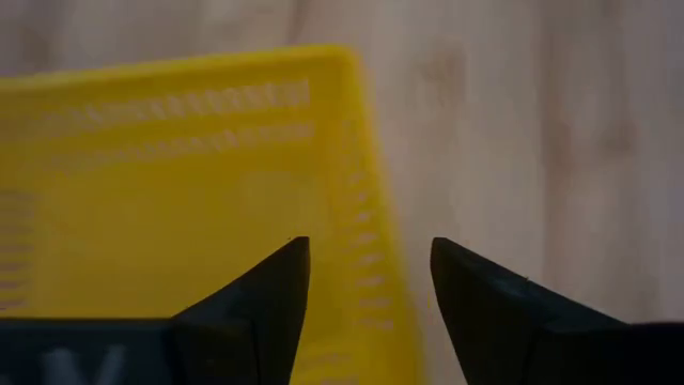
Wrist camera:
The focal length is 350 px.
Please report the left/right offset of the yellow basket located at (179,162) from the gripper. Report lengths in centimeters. 8.3 left
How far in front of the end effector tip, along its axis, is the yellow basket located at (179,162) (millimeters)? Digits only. 50
